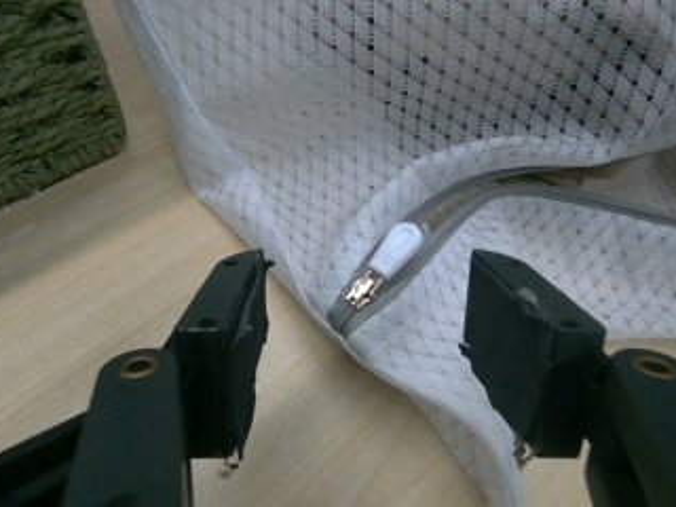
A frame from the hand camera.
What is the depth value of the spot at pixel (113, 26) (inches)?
It's roughly 9.4 inches from the lens.

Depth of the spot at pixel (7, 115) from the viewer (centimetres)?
14.3 centimetres or so.

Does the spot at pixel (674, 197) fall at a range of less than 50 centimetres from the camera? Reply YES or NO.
YES

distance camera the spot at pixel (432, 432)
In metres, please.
0.136 metres from the camera.

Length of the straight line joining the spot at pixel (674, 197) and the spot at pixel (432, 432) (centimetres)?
About 15.9 centimetres apart.

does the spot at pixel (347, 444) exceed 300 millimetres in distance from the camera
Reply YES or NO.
NO

